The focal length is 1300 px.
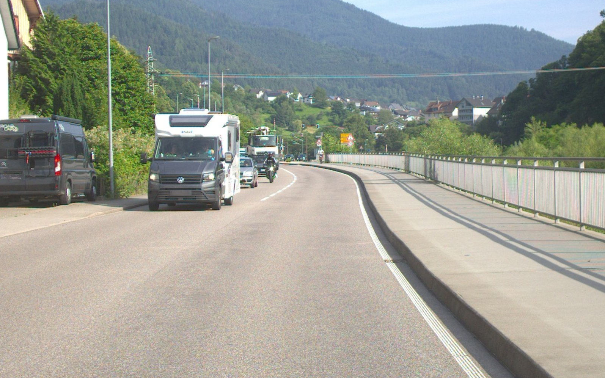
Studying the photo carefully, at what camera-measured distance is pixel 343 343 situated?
10.8 m

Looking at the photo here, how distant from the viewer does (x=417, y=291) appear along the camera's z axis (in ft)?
49.4

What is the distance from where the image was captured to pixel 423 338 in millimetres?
11156

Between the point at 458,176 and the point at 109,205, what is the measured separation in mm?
17004

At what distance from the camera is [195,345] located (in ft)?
34.8

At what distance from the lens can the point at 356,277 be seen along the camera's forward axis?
1674 cm

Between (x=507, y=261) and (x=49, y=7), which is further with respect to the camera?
(x=49, y=7)

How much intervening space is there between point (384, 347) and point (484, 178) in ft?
91.9

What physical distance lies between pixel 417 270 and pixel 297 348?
24.6 feet

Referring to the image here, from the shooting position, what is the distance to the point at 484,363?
9.80 metres

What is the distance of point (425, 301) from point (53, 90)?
53699 millimetres

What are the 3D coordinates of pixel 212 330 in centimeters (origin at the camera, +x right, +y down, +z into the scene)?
(-80, 125, 1153)

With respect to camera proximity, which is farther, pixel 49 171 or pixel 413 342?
pixel 49 171

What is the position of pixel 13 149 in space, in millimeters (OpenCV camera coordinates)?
(-8101, -1082, 36347)

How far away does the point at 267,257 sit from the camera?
64.3 ft

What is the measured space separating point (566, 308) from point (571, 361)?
285 centimetres

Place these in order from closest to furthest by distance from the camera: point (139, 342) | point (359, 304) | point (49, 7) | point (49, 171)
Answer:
point (139, 342), point (359, 304), point (49, 171), point (49, 7)

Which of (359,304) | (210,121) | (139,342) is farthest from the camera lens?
(210,121)

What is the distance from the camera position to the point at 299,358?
9.98 meters

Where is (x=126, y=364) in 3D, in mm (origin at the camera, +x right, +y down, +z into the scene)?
(-1303, 1296, 9638)

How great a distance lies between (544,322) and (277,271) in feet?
23.9

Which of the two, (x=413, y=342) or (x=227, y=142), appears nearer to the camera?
(x=413, y=342)

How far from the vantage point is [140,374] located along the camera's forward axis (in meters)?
9.20
